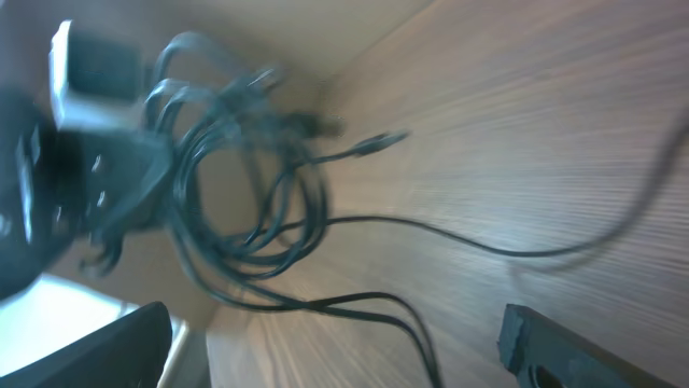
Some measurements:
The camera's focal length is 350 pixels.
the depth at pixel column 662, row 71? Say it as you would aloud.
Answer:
Twenty-one centimetres.
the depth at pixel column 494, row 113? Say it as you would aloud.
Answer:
Thirty-two centimetres.
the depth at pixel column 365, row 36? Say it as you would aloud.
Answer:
Seventy-four centimetres.
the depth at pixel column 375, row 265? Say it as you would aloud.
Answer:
Thirty-eight centimetres.
